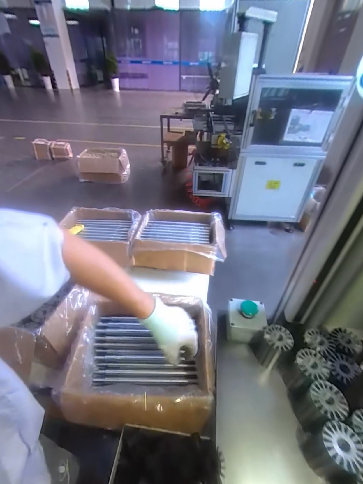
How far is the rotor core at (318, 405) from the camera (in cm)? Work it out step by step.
Endpoints: (294, 413), (344, 396)
True span ≈ 8.8 cm
Span in the image = √((344 − 294)² + (413 − 396)²) = 53 px
Focal length ≈ 230 px
Depth = focal length × true span / span in the image = 230 × 8.8 / 53 = 38.2 cm
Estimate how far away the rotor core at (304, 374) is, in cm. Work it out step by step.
Endpoints: (285, 386), (329, 363)
True span ≈ 9.3 cm
Span in the image = √((329 − 285)² + (386 − 363)²) = 50 px
Depth = focal length × true span / span in the image = 230 × 9.3 / 50 = 42.8 cm
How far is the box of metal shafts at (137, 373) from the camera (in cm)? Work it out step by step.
Endpoints: (54, 390), (214, 389)
True span ≈ 36.0 cm
Span in the image = √((214 − 54)² + (390 − 389)²) = 160 px
Depth = focal length × true span / span in the image = 230 × 36.0 / 160 = 51.8 cm
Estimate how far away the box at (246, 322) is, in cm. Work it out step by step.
Endpoints: (246, 300), (246, 343)
True span ≈ 9.7 cm
Span in the image = 343 − 300 = 43 px
Depth = focal length × true span / span in the image = 230 × 9.7 / 43 = 51.9 cm
